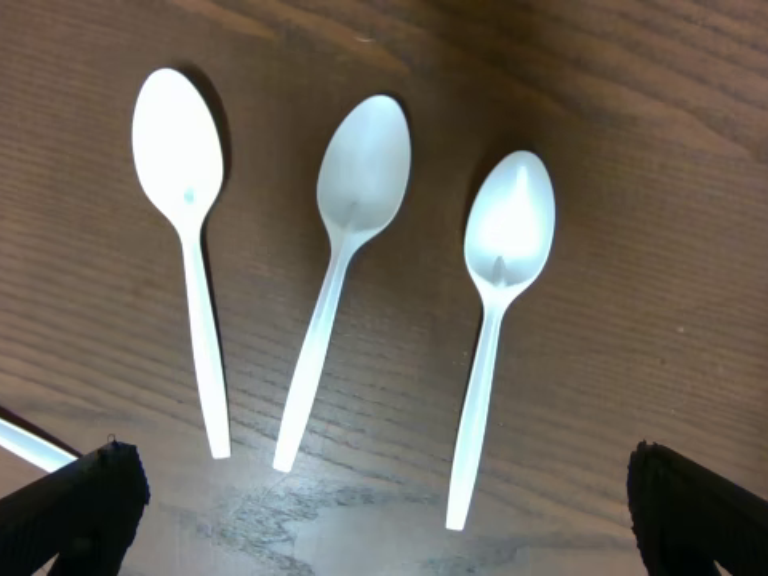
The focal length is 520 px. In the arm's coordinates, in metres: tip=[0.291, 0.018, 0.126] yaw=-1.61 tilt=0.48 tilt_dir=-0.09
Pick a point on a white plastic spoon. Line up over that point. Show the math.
White plastic spoon: pixel (175, 136)
Where the gripper would land: (368, 370)
Error right in the picture ≈ -0.084 m
Error up in the picture ≈ 0.101 m
Picture right, in the arm's axes = (cos(yaw), sin(yaw)) = (cos(-1.61), sin(-1.61)) = (-0.039, -0.999)
Picture up, in the arm's axes = (-sin(yaw), cos(yaw)) = (0.999, -0.039)
Move = error right × picture right + error up × picture up = -0.084 × (-0.039, -0.999) + 0.101 × (0.999, -0.039) = (0.104, 0.080) m
New position = tip + move = (0.291, 0.018) + (0.104, 0.080) = (0.395, 0.098) m
Distance to move = √(0.104² + 0.080²) = 0.131 m
Lined up to begin with (within 0.02 m)? 0.131 ≥ 0.02, so no
